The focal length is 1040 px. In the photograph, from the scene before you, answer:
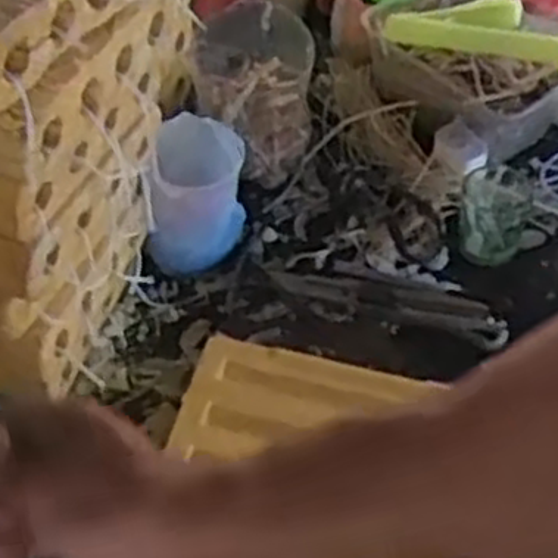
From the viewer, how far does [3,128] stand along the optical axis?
20.07 inches

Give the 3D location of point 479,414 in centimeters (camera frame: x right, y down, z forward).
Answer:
(7.7, 5.3, 41.2)

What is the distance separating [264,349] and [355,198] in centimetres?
17.9

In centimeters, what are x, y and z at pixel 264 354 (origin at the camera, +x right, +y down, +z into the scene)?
(-1.1, 5.2, 72.3)

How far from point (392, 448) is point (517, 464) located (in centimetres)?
4.7

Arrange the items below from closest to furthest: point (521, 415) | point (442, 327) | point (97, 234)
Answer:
point (521, 415)
point (97, 234)
point (442, 327)

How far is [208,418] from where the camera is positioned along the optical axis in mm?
691

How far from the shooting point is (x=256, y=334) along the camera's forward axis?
2.460 ft

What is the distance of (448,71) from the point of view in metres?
0.861

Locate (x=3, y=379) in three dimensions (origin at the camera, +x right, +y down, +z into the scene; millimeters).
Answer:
(-184, 67, 682)

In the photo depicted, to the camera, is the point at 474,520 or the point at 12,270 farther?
the point at 12,270

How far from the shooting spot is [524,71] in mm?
851

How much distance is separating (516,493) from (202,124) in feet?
1.475

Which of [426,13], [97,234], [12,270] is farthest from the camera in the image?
[426,13]

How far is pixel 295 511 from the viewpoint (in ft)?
1.364

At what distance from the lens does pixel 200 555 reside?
0.417 meters

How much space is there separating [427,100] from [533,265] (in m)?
0.183

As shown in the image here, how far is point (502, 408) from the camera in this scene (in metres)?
0.410

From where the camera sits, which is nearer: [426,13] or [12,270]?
[12,270]

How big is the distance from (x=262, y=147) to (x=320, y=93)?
131 millimetres

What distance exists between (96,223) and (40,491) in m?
0.264

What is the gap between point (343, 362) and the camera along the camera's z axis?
0.722 m

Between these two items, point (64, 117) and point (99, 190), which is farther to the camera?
point (99, 190)
